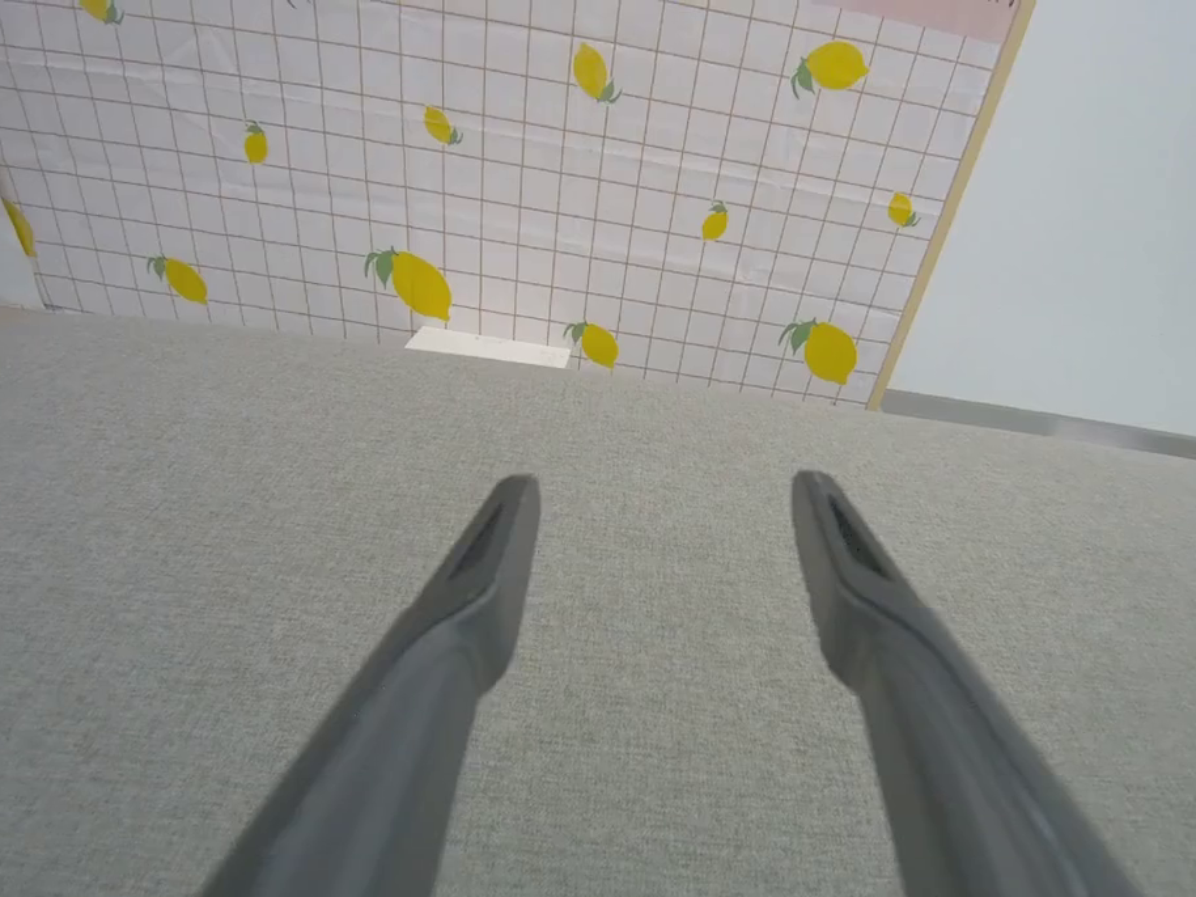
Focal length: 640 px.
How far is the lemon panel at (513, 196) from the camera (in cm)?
85.6
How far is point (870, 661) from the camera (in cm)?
8.2
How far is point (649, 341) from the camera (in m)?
0.924
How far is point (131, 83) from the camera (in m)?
0.755
